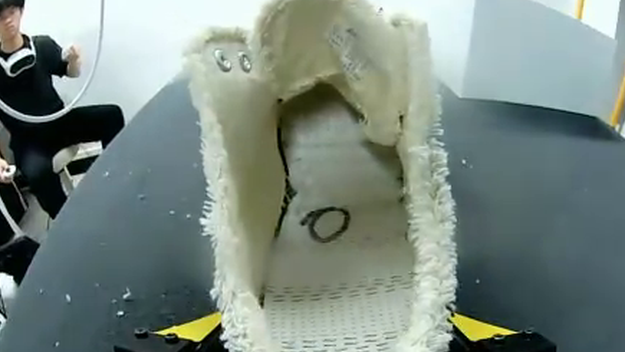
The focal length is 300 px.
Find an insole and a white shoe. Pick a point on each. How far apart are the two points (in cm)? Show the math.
Insole: at (338, 293), depth ≈ 11.5 cm
White shoe: at (334, 246), depth ≈ 13.3 cm
Difference across the image ≈ 1.7 cm
Depth difference = 13.3 - 11.5 = 1.8 cm
Straight-line distance = sqrt(difference across the image^2 + depth difference^2) = sqrt(1.7^2 + 1.8^2) = 2.5 cm
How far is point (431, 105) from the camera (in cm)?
9.3
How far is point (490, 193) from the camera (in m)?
0.184
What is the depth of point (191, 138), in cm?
23.6
